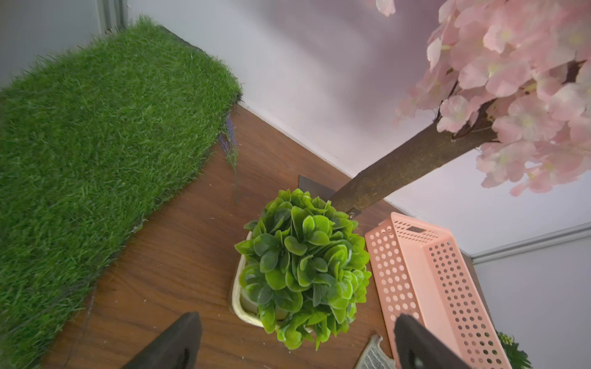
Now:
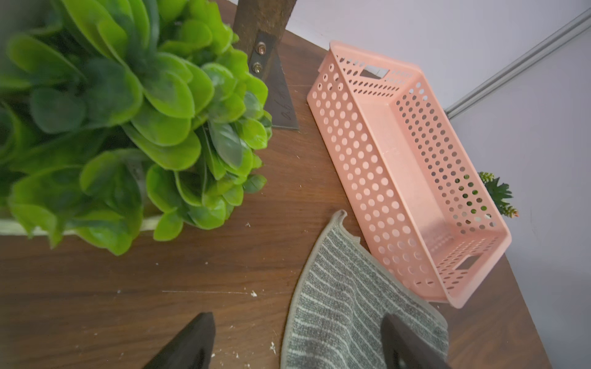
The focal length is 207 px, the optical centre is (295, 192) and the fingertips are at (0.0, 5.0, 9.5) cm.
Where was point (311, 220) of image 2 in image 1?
[357, 337]
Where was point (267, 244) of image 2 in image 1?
[326, 349]
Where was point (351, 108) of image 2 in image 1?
[397, 252]
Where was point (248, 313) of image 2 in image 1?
out of view
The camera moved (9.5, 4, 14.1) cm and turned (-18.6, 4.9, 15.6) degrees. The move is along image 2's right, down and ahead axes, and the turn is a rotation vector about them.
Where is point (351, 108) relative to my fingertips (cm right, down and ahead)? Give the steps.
Same point in image 1: (397, 252)
Lens distortion: small, but non-square pixels can throw off triangulation
Depth ≈ 27.6 cm
Right of the camera ≈ 7.4 cm
Down from the camera ≈ -10.6 cm
From the fingertips = (right, down, depth) - fingertips = (7.4, -10.6, 27.6) - (0.0, 5.0, 9.5) = (7.4, -15.6, 18.1) cm
Between the fingers? no
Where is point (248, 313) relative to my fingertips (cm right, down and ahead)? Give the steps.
Same point in image 1: out of view, so can't triangulate
Depth ≈ 20.5 cm
Right of the camera ≈ -4.6 cm
Down from the camera ≈ 11.2 cm
From the fingertips = (right, down, depth) - fingertips = (-4.6, 11.2, 20.5) - (0.0, 5.0, 9.5) = (-4.6, 6.2, 11.0) cm
Between the fingers? no
